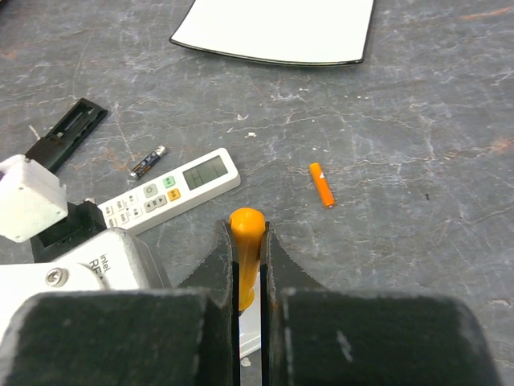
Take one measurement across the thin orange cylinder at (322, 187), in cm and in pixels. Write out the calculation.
Physical size ≈ 4.3 cm
Edge pixels: (313, 163), (330, 206)
Size in pixels = √((330 − 313)² + (206 − 163)²) = 46 px
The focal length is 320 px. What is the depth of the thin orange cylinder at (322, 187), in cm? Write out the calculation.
Depth = focal length × physical size ÷ size in pixels = 320 × 4.3 ÷ 46 = 29.9 cm
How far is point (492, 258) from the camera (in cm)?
24.5
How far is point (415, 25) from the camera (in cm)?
35.3
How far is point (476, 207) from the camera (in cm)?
26.3
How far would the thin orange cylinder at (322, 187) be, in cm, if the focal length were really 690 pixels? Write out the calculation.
Depth = focal length × physical size ÷ size in pixels = 690 × 4.3 ÷ 46 = 64.5 cm
